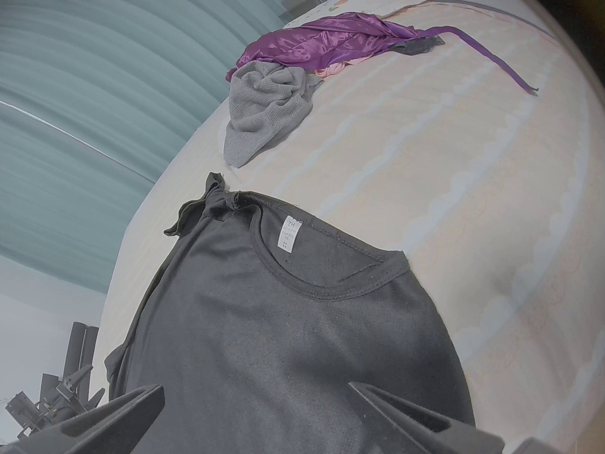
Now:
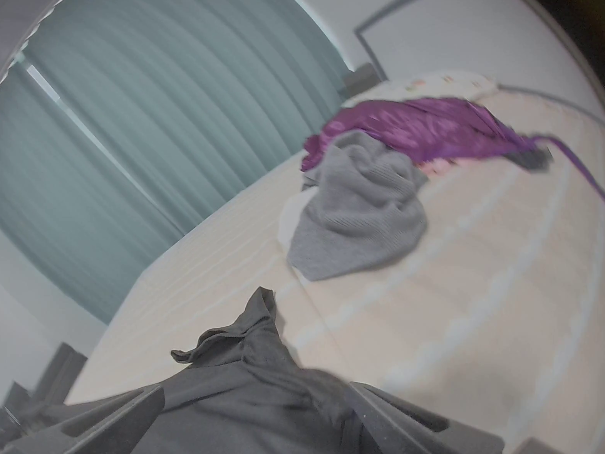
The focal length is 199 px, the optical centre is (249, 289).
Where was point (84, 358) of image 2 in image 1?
[96, 329]
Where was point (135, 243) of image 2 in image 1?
[113, 205]
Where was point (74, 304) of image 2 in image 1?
[73, 284]
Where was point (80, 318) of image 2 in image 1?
[83, 294]
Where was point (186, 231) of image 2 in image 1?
[156, 178]
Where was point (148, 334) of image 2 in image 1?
[143, 257]
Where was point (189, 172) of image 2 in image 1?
[146, 123]
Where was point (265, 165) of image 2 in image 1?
[218, 98]
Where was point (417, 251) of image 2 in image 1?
[298, 127]
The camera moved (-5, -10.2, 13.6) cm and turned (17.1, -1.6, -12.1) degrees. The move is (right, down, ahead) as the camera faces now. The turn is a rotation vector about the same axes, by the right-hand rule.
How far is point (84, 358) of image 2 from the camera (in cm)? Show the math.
Match in image 1: (96, 329)
Lens distortion: too large to triangulate
Depth ≈ 168.3 cm
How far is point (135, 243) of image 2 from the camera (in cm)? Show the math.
Match in image 1: (113, 205)
Lens distortion: too large to triangulate
Depth ≈ 151.7 cm
